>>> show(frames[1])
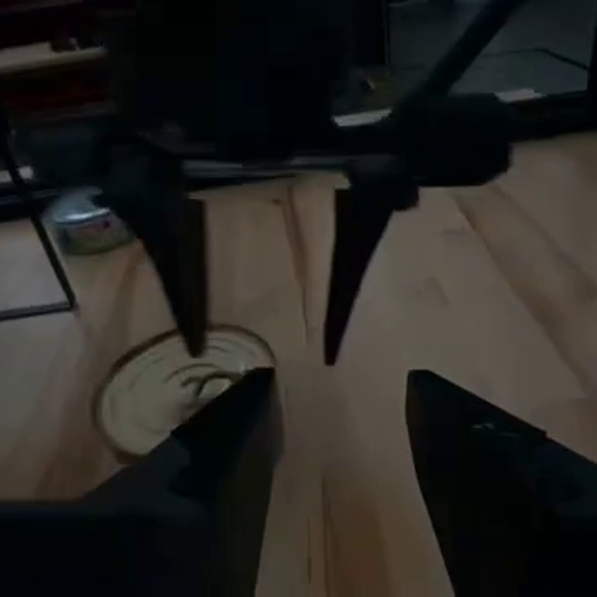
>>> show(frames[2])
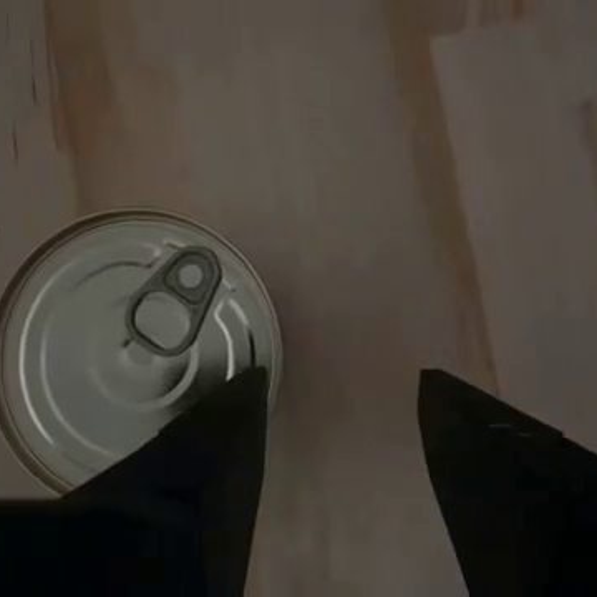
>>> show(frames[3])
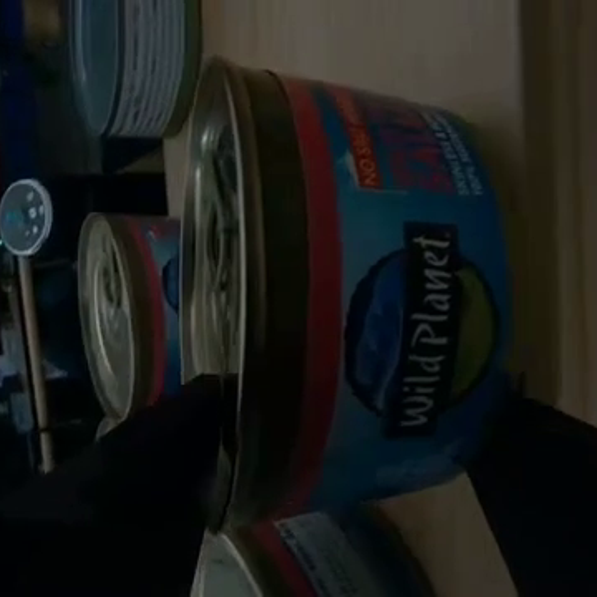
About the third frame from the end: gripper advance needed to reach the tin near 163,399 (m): 0.169
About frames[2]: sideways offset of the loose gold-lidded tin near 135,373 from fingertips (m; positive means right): -0.059
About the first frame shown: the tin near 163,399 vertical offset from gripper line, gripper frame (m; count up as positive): -0.098
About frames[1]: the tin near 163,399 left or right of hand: left
